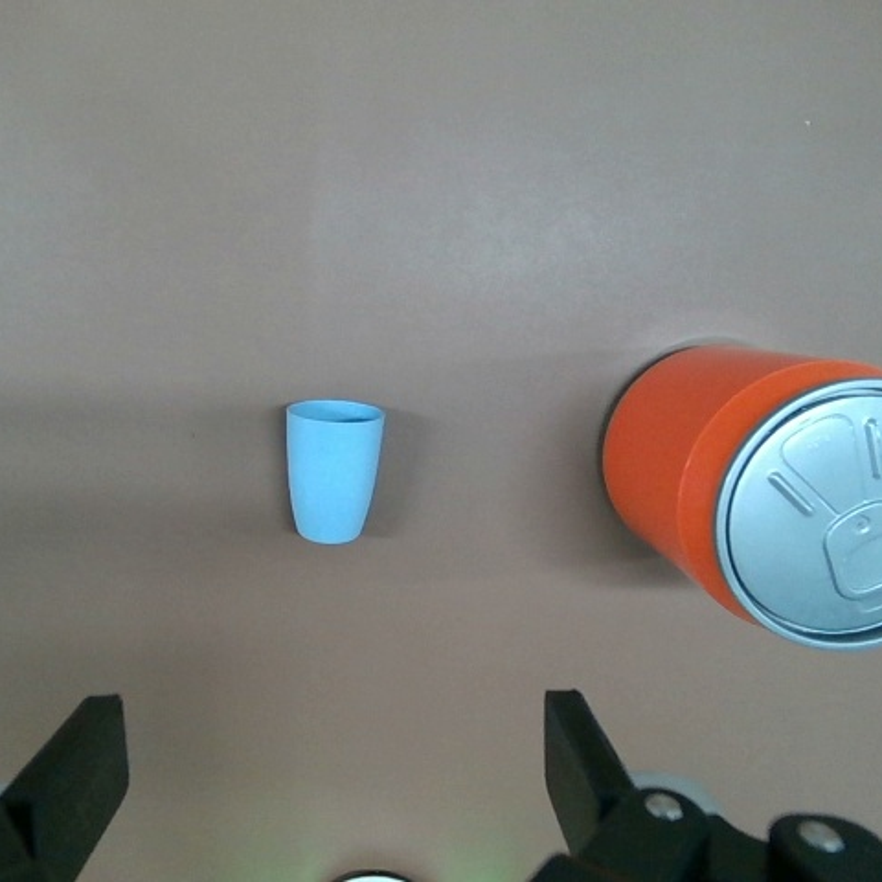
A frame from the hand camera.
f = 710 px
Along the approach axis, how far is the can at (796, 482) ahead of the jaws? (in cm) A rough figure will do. 25 centimeters
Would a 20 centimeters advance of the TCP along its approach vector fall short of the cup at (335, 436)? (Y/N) Y
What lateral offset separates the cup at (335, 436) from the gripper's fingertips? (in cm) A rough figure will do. left by 2 centimeters
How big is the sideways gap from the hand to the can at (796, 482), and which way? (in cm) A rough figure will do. right by 25 centimeters
